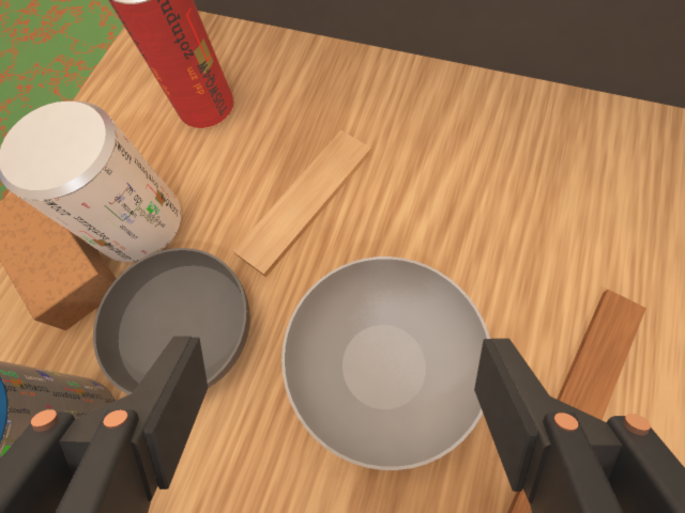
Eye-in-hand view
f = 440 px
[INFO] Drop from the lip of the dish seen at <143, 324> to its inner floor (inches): 0.9
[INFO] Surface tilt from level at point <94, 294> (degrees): 90
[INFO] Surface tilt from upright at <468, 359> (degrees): 32
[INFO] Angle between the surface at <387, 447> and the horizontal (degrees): 54
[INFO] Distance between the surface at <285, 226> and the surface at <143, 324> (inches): 5.2
